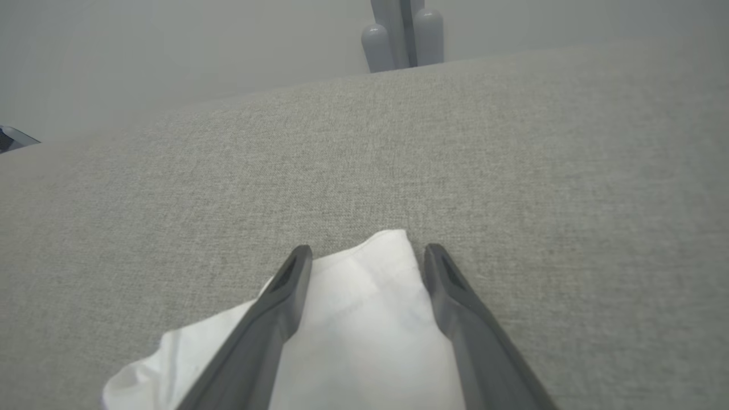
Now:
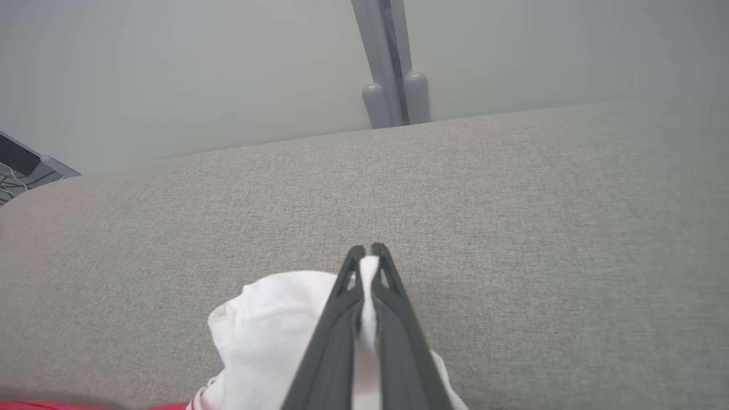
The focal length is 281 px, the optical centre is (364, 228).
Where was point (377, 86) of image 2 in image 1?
[380, 29]
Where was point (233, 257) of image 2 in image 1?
[165, 263]
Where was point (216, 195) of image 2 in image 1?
[154, 168]
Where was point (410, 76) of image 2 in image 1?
[421, 15]
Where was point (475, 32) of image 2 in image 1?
out of view
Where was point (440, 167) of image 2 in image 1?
[486, 119]
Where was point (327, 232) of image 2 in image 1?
[305, 225]
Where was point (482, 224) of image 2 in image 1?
[572, 216]
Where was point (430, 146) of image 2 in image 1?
[466, 87]
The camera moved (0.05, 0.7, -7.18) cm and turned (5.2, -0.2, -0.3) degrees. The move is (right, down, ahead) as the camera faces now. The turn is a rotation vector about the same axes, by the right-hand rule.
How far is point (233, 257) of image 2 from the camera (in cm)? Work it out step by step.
In image 1: (165, 263)
Lens distortion: small
With the camera's turn undone = (165, 263) rotated by (-5.2, 0.2, 0.3) degrees = (163, 288)
Disparity in x = 163 - 233 = -70 px
Pixels from centre = 163 - 364 = -201 px
Depth = (focal length · move right - pixels from centre · move ahead) / disparity = (281 · 0.05 - (-201) · (-7.18)) / (-70) = (14.05 - 1443.18) / (-70) = -1429.13 / (-70) = 20.4 cm
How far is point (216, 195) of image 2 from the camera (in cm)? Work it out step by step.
In image 1: (154, 168)
Lens distortion: small
With the camera's turn undone = (154, 168) rotated by (-5.2, 0.2, 0.3) degrees = (159, 193)
Disparity in x = 159 - 216 = -57 px
Pixels from centre = 159 - 364 = -205 px
Depth = (focal length · move right - pixels from centre · move ahead) / disparity = (281 · 0.05 - (-205) · (-7.18)) / (-57) = (14.05 - 1471.9) / (-57) = -1457.85 / (-57) = 25.6 cm
